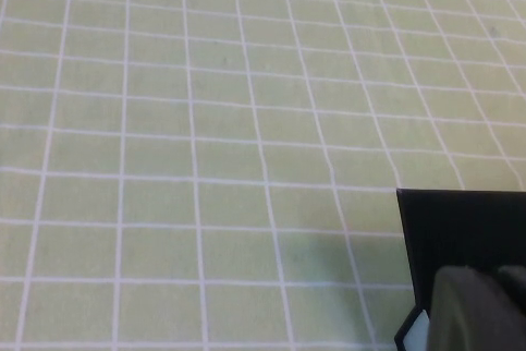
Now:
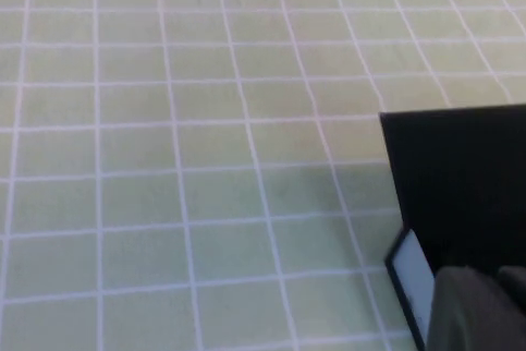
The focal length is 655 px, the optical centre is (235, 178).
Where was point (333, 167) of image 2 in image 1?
[348, 237]
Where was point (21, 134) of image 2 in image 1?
[48, 178]
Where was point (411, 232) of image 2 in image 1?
[423, 312]
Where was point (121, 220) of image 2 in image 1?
[139, 273]
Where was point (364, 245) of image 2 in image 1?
[375, 318]
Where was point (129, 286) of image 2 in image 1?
[143, 340]
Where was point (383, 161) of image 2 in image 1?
[398, 236]
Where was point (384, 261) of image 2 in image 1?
[395, 338]
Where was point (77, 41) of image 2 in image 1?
[107, 92]
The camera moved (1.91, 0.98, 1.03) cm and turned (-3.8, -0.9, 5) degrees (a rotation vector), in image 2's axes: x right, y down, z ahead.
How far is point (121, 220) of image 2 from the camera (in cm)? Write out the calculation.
Match in image 1: (139, 273)
Lens distortion: small
With the camera's turn undone = (139, 273) rotated by (3.8, 0.9, -5) degrees = (157, 236)
Shift in x = 157 − 121 = 36 px
Pixels from centre = 157 − 235 = -78 px
Depth = (focal length × move right − pixels from centre × move ahead) ÷ shift = (655 × 1.91 − (-78) × 1.03) ÷ 36 = (1251.05 − (-80.34)) ÷ 36 = 1331.39 ÷ 36 = 37.0 cm
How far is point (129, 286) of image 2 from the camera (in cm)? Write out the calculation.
Match in image 1: (143, 340)
Lens distortion: small
With the camera's turn undone = (143, 340) rotated by (3.8, 0.9, -5) degrees = (167, 301)
Shift in x = 167 − 129 = 38 px
Pixels from centre = 167 − 235 = -68 px
Depth = (focal length × move right − pixels from centre × move ahead) ÷ shift = (655 × 1.91 − (-68) × 1.03) ÷ 38 = (1251.05 − (-70.04)) ÷ 38 = 1321.09 ÷ 38 = 34.8 cm
